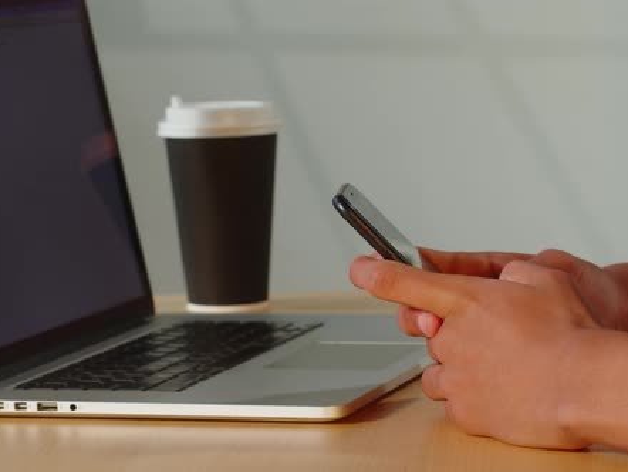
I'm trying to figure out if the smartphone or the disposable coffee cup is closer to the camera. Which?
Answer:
smartphone
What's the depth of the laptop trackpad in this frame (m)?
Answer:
1.36
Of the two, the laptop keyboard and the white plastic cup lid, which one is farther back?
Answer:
white plastic cup lid
